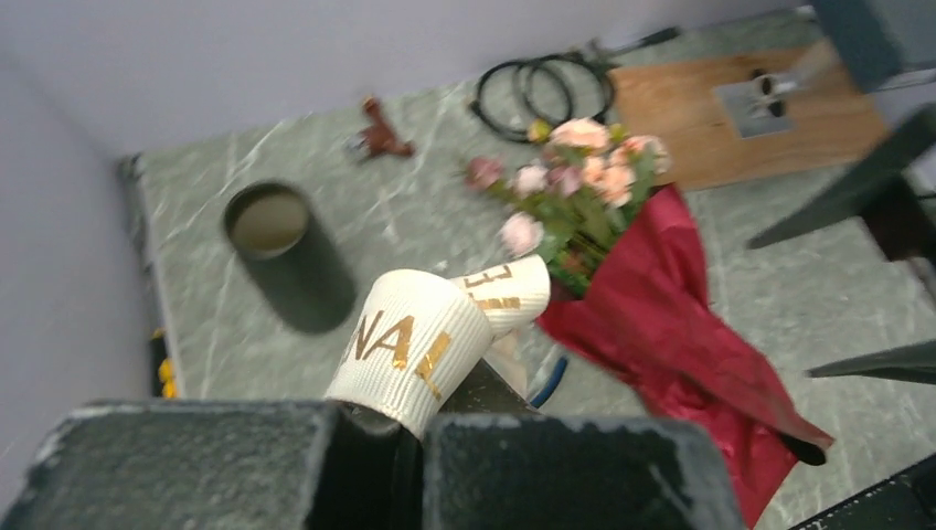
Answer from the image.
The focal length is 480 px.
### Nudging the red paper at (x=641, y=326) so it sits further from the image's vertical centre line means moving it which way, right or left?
right

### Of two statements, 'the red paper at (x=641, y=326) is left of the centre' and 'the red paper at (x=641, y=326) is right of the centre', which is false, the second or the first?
the first

